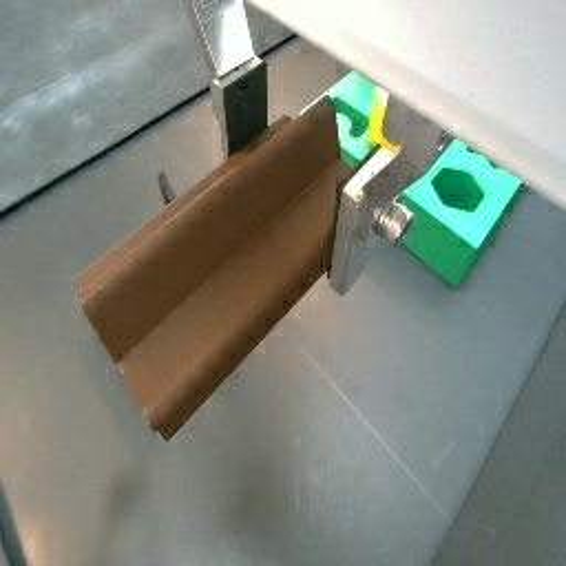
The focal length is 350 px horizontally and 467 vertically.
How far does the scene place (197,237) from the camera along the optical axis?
120 mm

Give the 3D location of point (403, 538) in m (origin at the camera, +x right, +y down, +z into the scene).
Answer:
(0.095, 0.144, 0.256)

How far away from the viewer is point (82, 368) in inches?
12.68

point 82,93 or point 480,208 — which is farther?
point 82,93

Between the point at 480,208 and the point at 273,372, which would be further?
the point at 480,208

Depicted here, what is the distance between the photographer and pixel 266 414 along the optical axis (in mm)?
301

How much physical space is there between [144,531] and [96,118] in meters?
0.387

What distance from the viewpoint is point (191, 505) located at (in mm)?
268

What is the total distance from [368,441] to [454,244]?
0.550ft

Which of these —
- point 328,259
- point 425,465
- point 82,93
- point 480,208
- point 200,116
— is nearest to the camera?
point 328,259

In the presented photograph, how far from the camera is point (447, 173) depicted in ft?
1.233

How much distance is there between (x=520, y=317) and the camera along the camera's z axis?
34.3cm

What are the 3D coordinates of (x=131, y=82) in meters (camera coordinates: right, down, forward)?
(-0.201, -0.208, 0.475)

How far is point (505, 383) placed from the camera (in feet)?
1.023

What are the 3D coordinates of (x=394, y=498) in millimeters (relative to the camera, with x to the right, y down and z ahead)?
(93, 127, 269)

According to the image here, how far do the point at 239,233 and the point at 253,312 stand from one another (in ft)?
0.081

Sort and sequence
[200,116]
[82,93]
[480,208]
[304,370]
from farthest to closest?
[200,116]
[82,93]
[480,208]
[304,370]

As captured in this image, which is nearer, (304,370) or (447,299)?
(304,370)

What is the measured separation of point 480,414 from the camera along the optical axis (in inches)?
11.75

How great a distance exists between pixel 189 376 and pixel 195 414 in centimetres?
20.6

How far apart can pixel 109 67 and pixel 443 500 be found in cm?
53.4

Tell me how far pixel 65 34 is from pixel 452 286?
523 millimetres

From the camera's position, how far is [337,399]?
30.7 cm
